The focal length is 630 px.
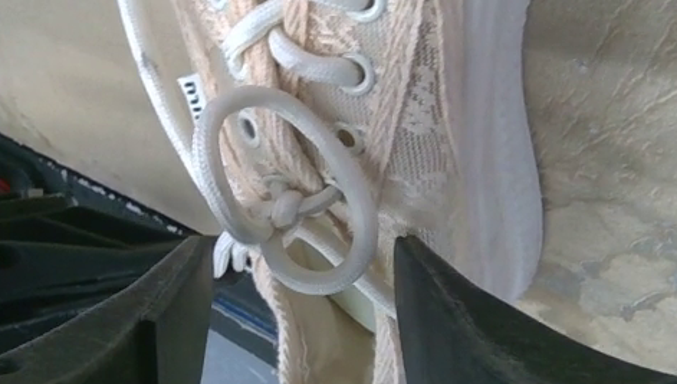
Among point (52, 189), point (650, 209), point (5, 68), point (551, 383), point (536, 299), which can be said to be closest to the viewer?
point (551, 383)

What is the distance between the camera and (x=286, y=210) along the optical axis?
0.146 metres

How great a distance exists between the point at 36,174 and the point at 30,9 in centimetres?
19.2

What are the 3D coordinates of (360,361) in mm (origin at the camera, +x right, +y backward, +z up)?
(6, -200, -54)

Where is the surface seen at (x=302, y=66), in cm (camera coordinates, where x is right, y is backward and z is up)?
(-0.7, -12.4, 2.5)

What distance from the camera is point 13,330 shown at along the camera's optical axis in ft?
0.645

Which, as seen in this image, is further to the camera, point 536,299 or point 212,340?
point 212,340

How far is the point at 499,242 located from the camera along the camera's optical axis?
7.02 inches

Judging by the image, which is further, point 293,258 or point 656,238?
point 656,238

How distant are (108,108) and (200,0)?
21.7cm

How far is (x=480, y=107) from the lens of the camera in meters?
0.139

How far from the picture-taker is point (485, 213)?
0.533 feet

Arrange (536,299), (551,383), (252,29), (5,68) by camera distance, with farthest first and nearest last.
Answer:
(5,68) > (536,299) > (252,29) > (551,383)

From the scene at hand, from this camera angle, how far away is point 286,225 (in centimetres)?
14.7

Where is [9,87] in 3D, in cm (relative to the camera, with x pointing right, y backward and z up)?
(-21.4, -39.3, 6.8)

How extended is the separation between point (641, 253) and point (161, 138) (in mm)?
228

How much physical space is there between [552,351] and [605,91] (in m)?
0.101

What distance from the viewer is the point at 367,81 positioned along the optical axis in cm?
12.5

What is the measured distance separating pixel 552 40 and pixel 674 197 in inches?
2.17

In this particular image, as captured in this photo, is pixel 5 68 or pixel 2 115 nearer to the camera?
pixel 5 68

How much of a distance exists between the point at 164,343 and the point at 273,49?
0.204 ft

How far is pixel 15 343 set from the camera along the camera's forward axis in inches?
7.72

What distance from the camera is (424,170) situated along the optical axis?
5.27 inches
